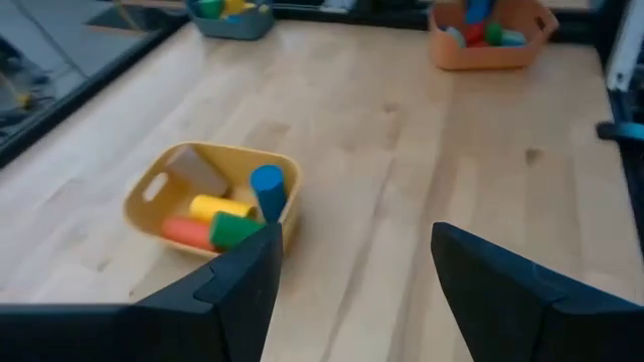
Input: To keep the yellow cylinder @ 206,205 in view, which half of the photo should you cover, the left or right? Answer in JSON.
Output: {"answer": "right"}
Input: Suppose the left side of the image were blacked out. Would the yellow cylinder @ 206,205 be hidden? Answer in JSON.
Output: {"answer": "yes"}
